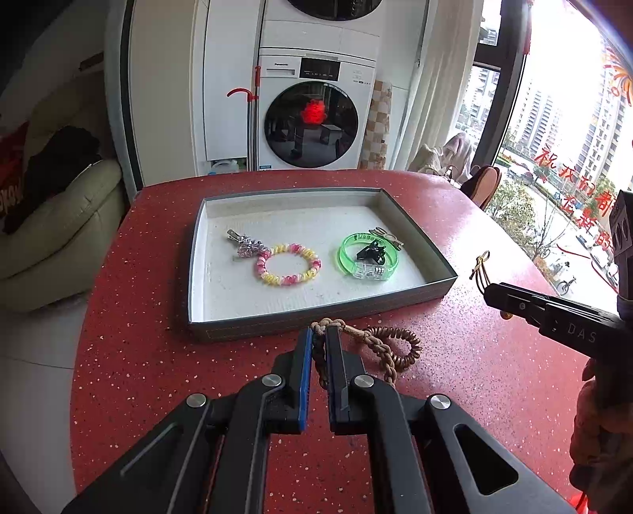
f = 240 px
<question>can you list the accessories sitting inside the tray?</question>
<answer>there's a pink and yellow beaded bracelet, a green spiral band, a small black clip and a couple of silver clips.</answer>
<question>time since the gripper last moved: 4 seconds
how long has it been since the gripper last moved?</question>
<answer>it's been 4 seconds since the gripper last moved.</answer>
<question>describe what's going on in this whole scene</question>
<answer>a black gripper is reaching over a speckled red table towards a shallow grey and white tray of hair ties and clips, with a brown coiled tie near its jaws. a second gripper comes in from the right, held by someone's hand. behind the table there's an armchair, stacked white laundry machines and a big window looking out on tall buildings.</answer>
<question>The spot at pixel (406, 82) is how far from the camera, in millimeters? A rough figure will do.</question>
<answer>1124</answer>
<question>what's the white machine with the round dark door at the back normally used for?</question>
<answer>it's normally used for washing or drying clothes.</answer>
